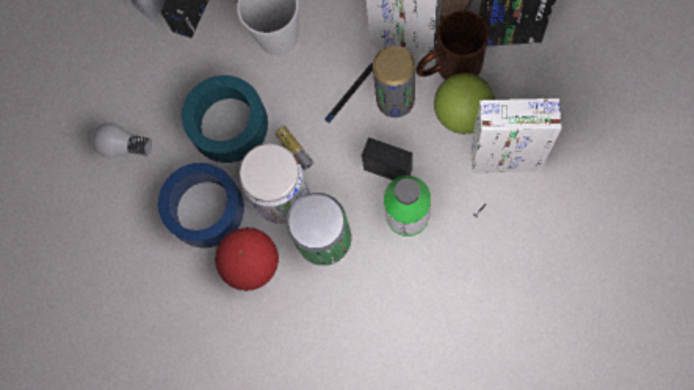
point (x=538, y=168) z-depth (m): 1.23
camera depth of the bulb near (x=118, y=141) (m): 1.25
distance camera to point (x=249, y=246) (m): 1.17
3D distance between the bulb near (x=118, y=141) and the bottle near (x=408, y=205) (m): 0.41
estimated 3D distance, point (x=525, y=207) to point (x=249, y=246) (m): 0.37
